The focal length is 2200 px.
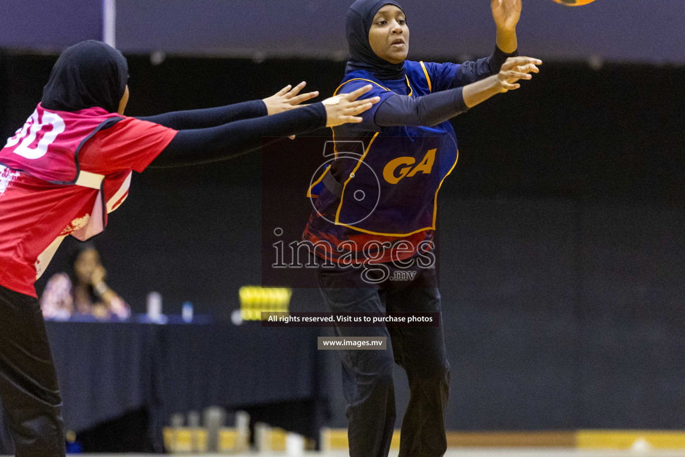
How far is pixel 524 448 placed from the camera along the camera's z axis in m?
21.4

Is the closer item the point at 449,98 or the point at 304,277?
the point at 449,98

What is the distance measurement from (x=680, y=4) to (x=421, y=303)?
11362 millimetres

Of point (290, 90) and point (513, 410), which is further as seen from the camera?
point (513, 410)

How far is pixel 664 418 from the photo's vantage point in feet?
71.2

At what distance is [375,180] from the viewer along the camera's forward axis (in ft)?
24.1

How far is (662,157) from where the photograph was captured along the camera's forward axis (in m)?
22.0

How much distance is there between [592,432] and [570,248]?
6.10 ft

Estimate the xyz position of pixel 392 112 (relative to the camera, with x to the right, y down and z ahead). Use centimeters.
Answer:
(15, -35, 672)

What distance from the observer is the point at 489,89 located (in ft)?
21.1

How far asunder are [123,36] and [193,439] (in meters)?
3.42

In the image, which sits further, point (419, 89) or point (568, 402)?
point (568, 402)

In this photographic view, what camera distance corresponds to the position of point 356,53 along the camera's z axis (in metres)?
7.71

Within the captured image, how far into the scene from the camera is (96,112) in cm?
595

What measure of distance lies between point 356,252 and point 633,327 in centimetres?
1499

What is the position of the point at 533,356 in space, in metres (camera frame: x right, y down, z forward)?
(1.91, 1.28, 21.97)

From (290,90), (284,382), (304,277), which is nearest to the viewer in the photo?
(290,90)

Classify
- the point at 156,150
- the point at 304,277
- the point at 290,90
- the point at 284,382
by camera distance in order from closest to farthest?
the point at 156,150 → the point at 290,90 → the point at 284,382 → the point at 304,277

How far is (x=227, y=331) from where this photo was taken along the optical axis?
17170 mm

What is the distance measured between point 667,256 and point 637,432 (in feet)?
5.89

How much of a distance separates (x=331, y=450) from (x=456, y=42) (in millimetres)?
4442

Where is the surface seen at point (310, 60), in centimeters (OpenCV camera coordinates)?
(-31, -164, 2153)

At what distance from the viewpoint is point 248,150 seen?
591 cm
